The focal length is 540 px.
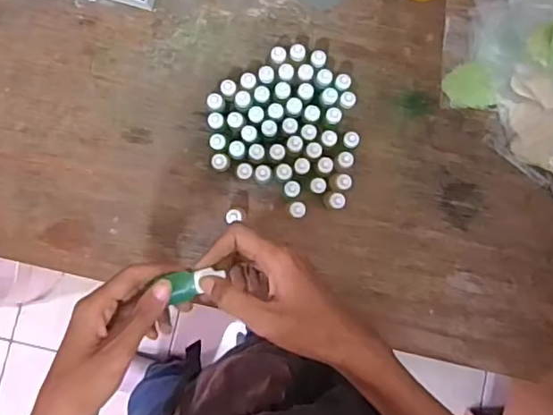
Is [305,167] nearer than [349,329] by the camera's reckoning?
No

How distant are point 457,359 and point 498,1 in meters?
0.439

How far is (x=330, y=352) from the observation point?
1.319 feet

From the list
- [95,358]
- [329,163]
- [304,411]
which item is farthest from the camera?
[329,163]

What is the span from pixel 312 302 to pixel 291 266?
0.030 metres

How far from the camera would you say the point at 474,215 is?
2.228 ft

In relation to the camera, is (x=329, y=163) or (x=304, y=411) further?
(x=329, y=163)

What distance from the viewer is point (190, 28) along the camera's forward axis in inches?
26.18

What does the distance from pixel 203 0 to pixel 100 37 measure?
141 mm

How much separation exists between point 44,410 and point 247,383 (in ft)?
0.681

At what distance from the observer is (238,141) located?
0.631 meters

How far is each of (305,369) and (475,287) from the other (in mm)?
272

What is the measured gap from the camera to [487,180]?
26.68 inches

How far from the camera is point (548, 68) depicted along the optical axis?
627 mm

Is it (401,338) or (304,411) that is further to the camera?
(401,338)

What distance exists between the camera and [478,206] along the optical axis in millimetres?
678

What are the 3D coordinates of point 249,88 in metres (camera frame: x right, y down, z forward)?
(-0.032, -0.144, 0.630)

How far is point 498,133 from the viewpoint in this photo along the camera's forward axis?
672 millimetres

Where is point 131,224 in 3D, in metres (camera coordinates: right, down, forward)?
(-0.180, 0.019, 0.673)

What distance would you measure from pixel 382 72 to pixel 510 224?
248 millimetres

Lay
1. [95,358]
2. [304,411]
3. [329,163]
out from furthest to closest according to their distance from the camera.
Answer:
[329,163], [304,411], [95,358]

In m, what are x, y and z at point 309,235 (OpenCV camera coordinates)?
(0.041, 0.031, 0.673)

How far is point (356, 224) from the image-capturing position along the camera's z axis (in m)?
0.676
